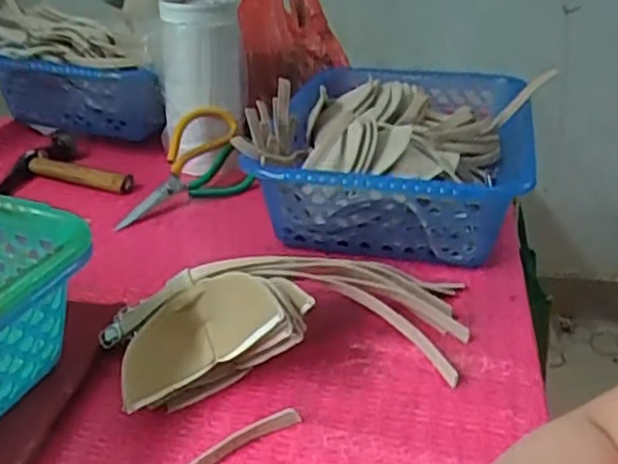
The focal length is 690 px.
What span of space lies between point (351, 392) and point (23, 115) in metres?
0.719

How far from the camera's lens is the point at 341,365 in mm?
518

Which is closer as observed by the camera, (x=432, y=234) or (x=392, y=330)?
(x=392, y=330)

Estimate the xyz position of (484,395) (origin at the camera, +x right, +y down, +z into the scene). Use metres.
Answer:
(0.122, 0.114, 0.487)

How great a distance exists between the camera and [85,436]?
45.7 cm

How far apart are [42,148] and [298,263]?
0.510 m

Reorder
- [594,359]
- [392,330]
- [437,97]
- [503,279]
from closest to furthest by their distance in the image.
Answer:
[392,330], [503,279], [437,97], [594,359]

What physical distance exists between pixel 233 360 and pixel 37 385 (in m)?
0.131

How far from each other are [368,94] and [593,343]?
131.8 centimetres

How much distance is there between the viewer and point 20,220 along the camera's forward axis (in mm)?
480

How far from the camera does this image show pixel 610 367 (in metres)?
1.772

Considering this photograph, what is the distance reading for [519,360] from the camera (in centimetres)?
51.5

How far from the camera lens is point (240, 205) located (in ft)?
2.585

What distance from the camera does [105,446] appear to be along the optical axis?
44.8 centimetres

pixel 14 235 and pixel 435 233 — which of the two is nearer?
pixel 14 235

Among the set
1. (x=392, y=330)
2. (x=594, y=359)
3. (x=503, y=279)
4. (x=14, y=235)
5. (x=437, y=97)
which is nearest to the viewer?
(x=14, y=235)

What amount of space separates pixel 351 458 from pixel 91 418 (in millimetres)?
180

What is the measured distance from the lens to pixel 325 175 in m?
0.594

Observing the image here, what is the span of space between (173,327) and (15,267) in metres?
0.119

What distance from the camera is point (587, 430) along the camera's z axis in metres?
0.313

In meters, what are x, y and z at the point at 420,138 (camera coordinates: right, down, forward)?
(0.111, -0.093, 0.696)

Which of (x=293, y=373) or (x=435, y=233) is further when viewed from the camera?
(x=435, y=233)

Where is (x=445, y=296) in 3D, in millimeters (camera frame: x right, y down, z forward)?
(115, 55, 587)
